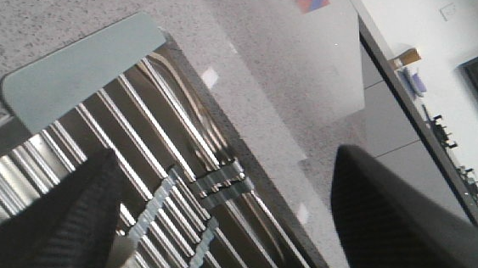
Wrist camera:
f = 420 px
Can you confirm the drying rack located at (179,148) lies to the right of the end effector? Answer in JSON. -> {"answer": false}
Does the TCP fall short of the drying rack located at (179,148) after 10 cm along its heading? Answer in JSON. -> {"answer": true}
